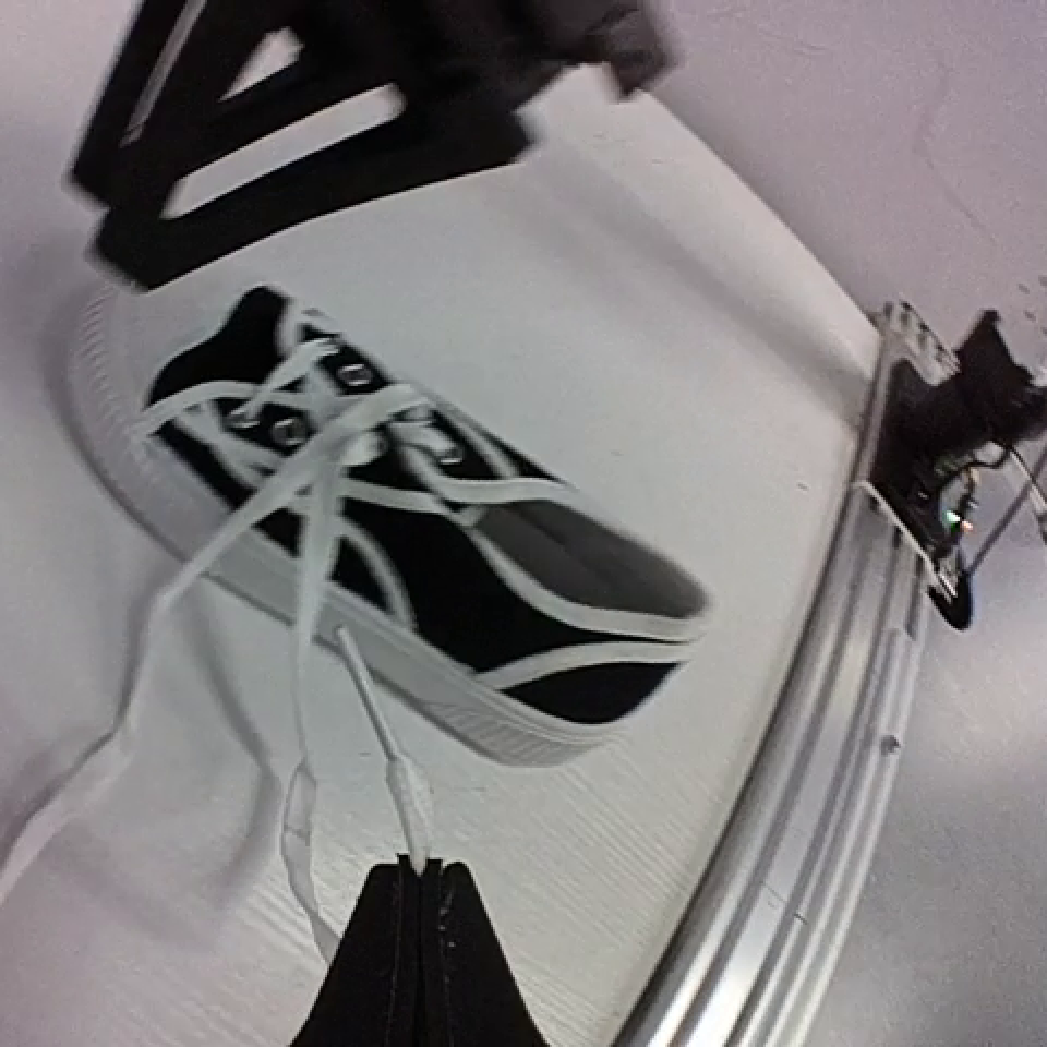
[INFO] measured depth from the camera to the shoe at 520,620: 0.220 metres
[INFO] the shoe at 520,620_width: 0.087 metres
